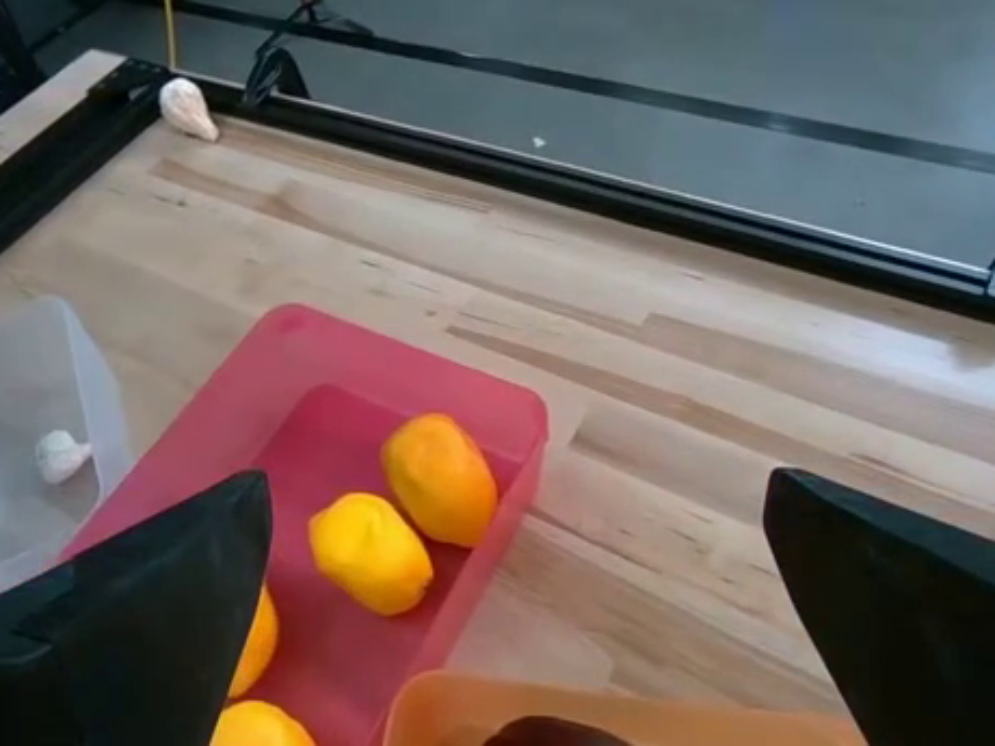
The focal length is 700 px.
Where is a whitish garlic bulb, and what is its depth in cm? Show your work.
Pixel: (182, 98)
Endpoints: (164, 85), (216, 137)
Size in the image = √((216 − 164)² + (137 − 85)²) = 74 px
Real size ≈ 6.5 cm
Distance from the camera = focal length × real size ÷ size in the image = 700 × 6.5 ÷ 74 = 61.5 cm
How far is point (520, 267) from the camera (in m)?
0.498
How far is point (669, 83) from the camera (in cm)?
211.1
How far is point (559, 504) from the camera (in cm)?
39.2
